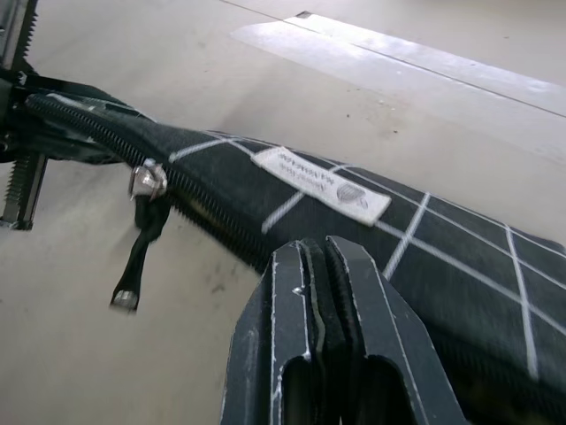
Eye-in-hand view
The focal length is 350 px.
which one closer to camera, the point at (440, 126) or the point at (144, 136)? the point at (144, 136)
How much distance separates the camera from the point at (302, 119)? 0.232 metres
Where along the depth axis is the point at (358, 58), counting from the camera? 0.245 metres
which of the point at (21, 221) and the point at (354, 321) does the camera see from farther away the point at (21, 221)
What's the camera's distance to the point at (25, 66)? 0.156 metres
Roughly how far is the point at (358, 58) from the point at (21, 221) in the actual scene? 0.230 metres
